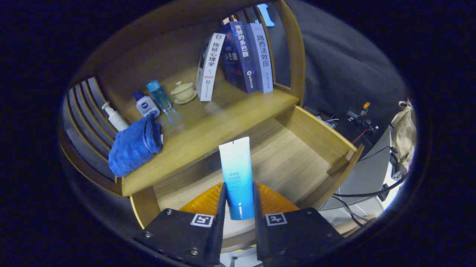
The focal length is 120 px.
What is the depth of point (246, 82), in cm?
30.1
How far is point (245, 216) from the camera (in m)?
0.113
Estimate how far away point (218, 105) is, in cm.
31.9
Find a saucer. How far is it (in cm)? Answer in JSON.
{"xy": [187, 101], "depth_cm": 35.5}
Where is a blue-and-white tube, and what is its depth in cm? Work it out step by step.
Pixel: (236, 170)
Edges: (223, 180), (252, 177)
Apparent size = √((252 - 223)² + (180 - 177)²) = 29 px
True size ≈ 3.6 cm
Distance = focal length · true size / apparent size = 120 · 3.6 / 29 = 14.9 cm
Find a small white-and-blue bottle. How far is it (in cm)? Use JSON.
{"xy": [146, 105], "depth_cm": 30.0}
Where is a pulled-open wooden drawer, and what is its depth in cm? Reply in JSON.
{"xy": [297, 159], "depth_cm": 29.1}
